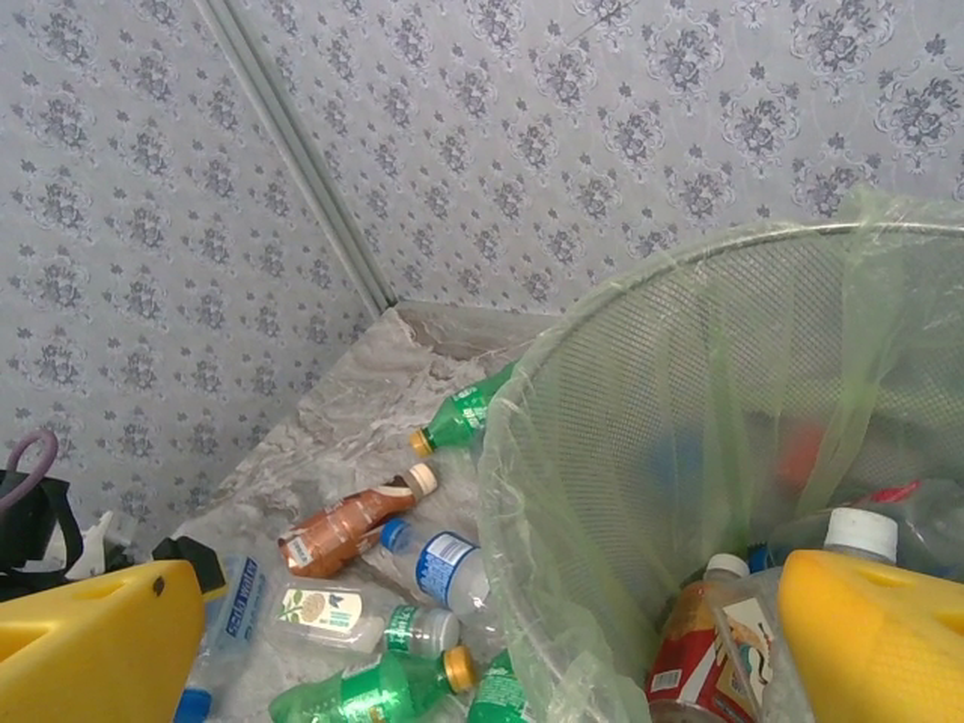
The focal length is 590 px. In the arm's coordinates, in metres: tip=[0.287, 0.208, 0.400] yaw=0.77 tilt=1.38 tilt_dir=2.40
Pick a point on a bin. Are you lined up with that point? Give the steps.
Bin: pixel (633, 454)
Spot straight below the gripper: below the image
Offset right in the image ≈ 0.029 m
Offset up in the image ≈ 0.194 m
Image right, in the arm's axes = (cos(yaw), sin(yaw)) = (cos(0.77), sin(0.77)) = (0.718, 0.696)
Image up, in the arm's axes = (-sin(yaw), cos(yaw)) = (-0.696, 0.718)
Move = offset right · image right + offset up · image up = 0.029 · (0.718, 0.696) + 0.194 · (-0.696, 0.718) = (-0.114, 0.159) m
Goal = tip + move = (0.287, 0.208) + (-0.114, 0.159) = (0.173, 0.367) m
Length of the move = √((-0.114)² + 0.159²) = 0.196 m
Lined up (within 0.02 m)? 0.196 ≥ 0.02, so no
